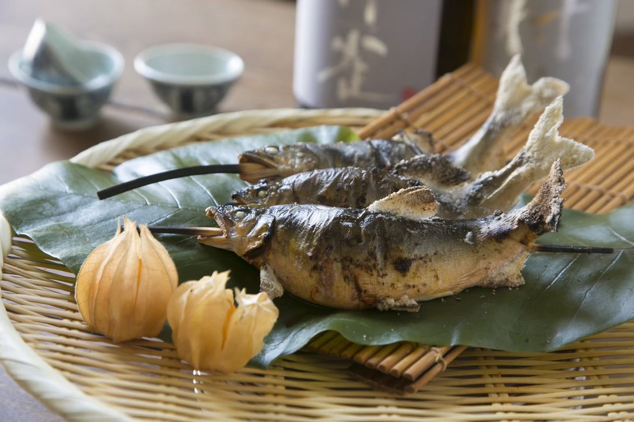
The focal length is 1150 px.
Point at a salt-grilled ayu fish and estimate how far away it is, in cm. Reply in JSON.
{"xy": [384, 249], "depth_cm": 46.6}
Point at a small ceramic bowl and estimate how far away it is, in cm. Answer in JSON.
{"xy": [78, 95], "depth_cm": 71.7}
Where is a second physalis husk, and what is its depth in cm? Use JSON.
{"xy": [127, 285], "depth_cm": 45.5}
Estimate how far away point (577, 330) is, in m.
0.473
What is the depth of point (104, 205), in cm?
53.2
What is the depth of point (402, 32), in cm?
69.1
